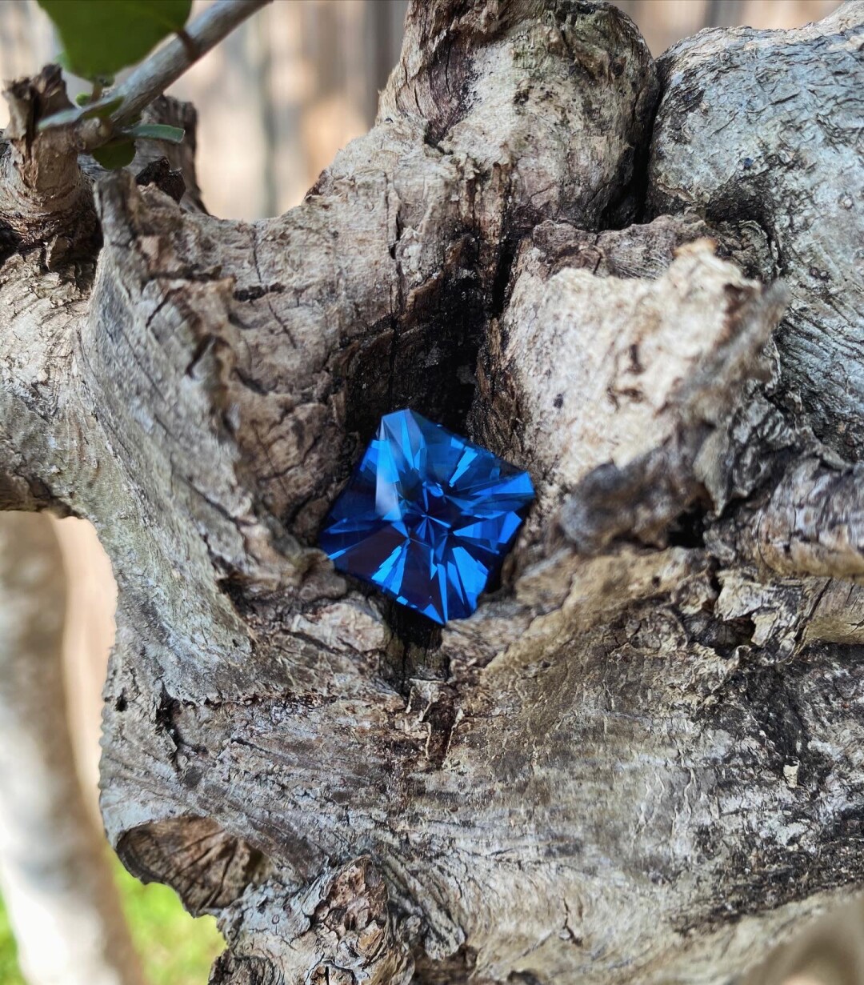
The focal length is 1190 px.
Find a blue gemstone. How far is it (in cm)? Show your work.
Position in the image: (428, 517)
Edges: (354, 574), (498, 458)
Span in pixels = sqrt((498 - 354)**2 + (574 - 458)**2) = 185 px
Real span ~ 1.6 cm
Distance from the camera = focal length * real span / span in pixels = 1190 * 1.6 / 185 = 10.3 cm
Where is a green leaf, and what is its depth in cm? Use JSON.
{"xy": [82, 112], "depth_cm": 10.0}
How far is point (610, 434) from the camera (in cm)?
9.6
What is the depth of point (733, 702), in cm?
11.9
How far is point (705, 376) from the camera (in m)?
0.09
